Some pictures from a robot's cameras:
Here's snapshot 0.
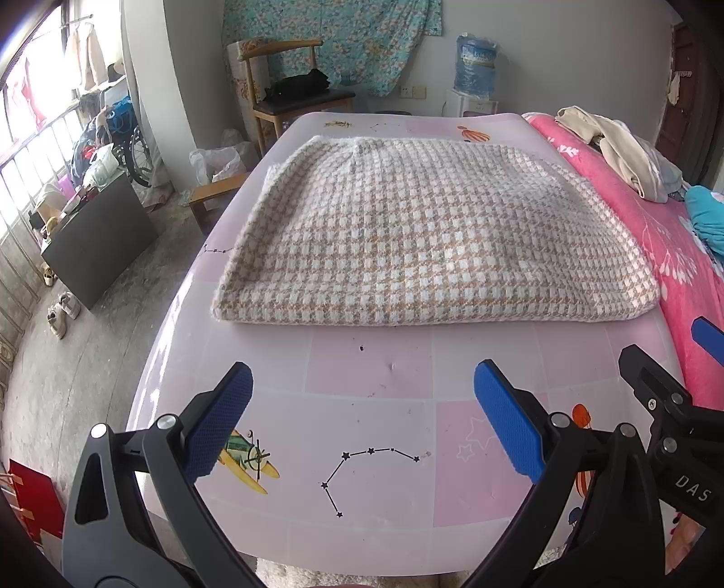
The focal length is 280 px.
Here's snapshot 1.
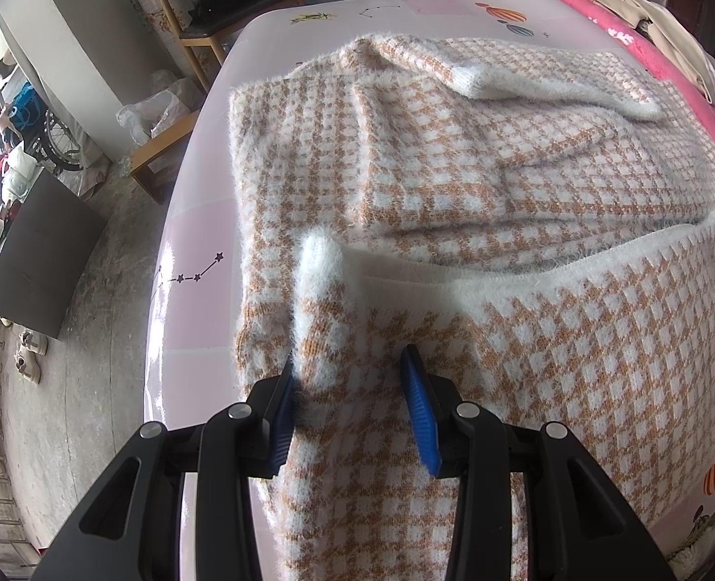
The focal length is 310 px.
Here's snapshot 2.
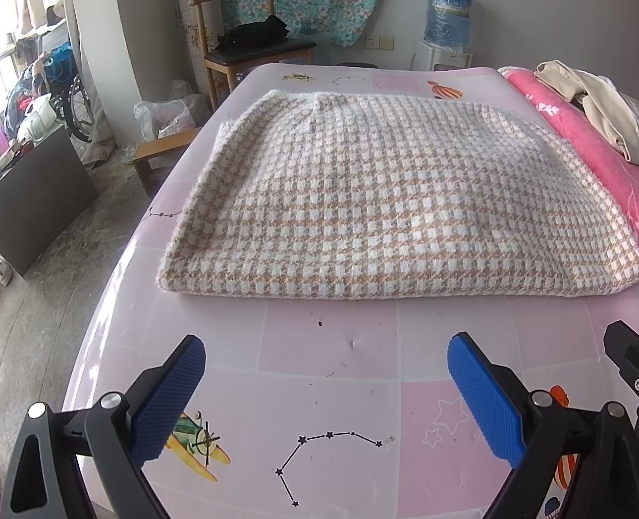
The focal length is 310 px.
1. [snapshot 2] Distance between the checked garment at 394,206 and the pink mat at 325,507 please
22.8 cm
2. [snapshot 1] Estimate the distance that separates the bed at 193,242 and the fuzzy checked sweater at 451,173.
15.9 cm
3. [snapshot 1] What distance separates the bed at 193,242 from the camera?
17.6 cm
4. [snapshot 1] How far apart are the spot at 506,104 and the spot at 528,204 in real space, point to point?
8.3 cm
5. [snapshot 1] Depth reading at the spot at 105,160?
103.7 cm
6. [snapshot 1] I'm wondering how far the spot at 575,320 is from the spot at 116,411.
103.8 cm
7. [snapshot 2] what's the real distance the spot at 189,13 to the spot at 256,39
58.3 cm
